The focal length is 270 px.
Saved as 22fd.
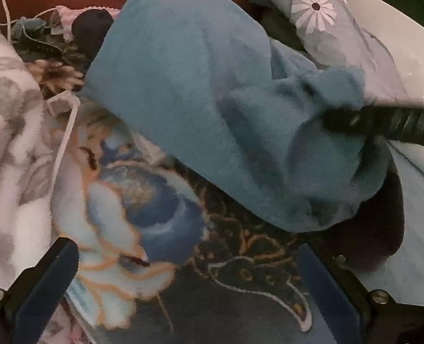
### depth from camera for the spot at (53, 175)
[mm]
147 millimetres

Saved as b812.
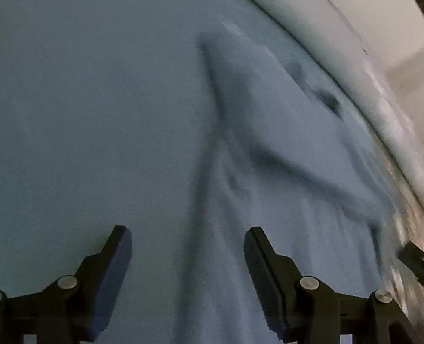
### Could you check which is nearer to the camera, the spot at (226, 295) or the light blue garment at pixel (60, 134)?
the light blue garment at pixel (60, 134)

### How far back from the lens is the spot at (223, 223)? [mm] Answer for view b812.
159 millimetres

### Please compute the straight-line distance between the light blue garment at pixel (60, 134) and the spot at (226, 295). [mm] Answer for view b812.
129 millimetres

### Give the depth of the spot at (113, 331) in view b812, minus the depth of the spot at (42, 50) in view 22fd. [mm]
-169 millimetres

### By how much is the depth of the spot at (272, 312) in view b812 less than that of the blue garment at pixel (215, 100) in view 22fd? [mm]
110 millimetres

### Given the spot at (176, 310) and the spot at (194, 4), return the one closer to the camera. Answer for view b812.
the spot at (176, 310)

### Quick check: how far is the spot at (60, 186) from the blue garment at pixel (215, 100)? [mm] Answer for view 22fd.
129 millimetres

